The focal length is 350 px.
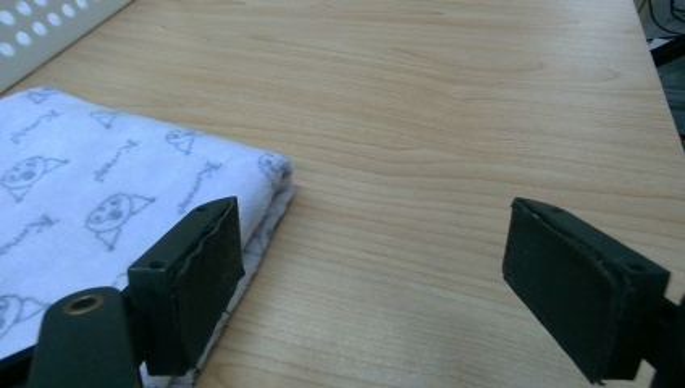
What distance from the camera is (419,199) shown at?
169mm

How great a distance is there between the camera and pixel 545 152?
0.179 m

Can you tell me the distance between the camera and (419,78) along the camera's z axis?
0.743 ft

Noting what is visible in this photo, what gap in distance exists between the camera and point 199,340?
71 mm

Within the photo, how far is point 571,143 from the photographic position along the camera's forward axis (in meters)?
0.182

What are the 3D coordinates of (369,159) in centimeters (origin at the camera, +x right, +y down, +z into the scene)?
(1.4, -1.8, 18.7)

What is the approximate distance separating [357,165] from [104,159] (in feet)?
0.411

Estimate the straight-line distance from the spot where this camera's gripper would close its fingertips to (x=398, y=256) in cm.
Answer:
4.7

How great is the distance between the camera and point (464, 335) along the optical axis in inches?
5.06

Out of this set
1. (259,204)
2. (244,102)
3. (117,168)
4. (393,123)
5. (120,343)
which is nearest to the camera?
(120,343)

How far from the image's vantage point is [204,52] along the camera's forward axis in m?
0.271

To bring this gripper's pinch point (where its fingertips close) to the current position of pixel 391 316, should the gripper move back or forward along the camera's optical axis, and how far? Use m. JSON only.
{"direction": "forward", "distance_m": 0.023}

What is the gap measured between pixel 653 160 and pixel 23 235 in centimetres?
28.6

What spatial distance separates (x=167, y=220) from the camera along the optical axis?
142 millimetres

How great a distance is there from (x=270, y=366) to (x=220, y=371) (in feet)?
0.062

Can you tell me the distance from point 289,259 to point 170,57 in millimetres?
209

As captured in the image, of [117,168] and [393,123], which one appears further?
[393,123]

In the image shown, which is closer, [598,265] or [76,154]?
[598,265]

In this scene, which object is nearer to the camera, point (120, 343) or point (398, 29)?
point (120, 343)

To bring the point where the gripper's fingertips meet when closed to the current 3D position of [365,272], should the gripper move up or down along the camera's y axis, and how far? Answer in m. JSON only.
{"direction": "down", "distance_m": 0.027}

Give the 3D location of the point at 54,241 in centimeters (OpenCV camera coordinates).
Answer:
(-11.7, 2.0, 14.2)

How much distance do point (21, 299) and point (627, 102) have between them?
0.981 ft

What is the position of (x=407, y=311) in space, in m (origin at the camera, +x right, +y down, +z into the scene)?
(0.026, 0.046, 0.136)

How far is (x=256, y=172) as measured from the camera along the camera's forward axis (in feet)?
0.484

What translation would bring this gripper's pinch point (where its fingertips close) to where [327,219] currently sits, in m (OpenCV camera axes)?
(-0.016, 0.005, 0.054)

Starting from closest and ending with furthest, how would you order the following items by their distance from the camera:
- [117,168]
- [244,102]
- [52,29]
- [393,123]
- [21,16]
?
[117,168]
[393,123]
[244,102]
[21,16]
[52,29]
